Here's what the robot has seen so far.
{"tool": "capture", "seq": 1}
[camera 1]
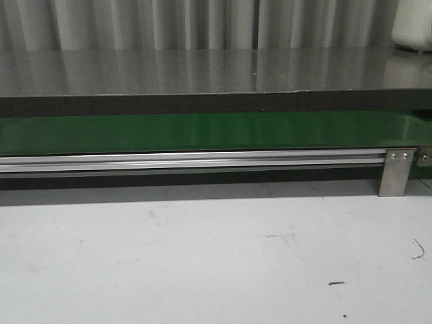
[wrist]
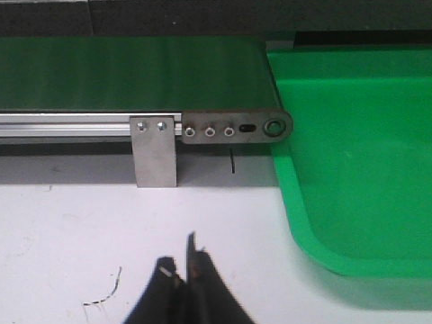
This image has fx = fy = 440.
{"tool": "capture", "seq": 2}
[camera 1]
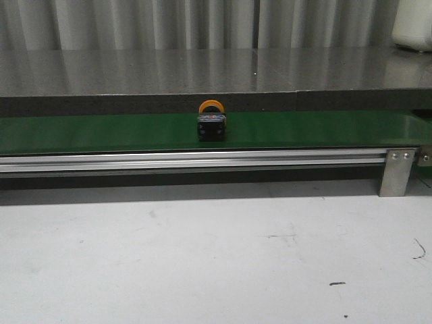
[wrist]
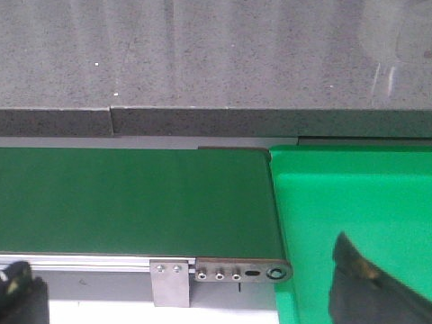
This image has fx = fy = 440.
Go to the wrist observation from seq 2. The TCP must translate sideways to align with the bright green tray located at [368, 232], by 20 centimeters right.
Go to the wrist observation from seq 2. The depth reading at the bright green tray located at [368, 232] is 48 centimeters.
